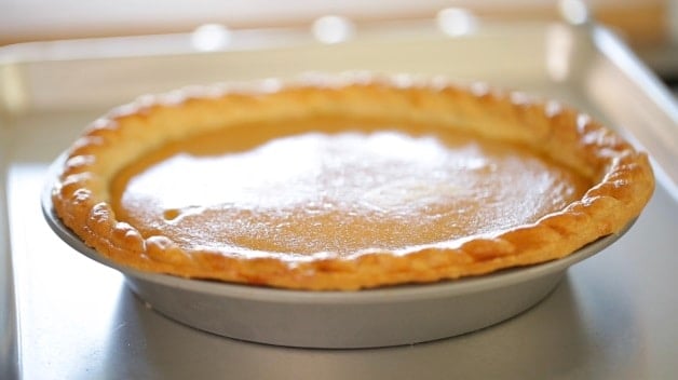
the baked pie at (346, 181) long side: 24.4 cm
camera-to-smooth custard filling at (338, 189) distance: 65.9 cm
